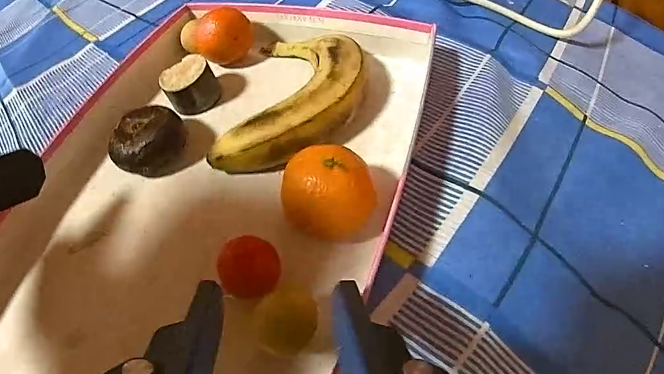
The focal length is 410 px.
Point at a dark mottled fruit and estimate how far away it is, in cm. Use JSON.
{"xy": [146, 143], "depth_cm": 20.4}
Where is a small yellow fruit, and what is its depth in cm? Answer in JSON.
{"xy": [187, 38], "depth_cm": 27.2}
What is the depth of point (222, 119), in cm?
23.7
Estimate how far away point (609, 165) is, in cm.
17.8
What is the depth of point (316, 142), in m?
0.201
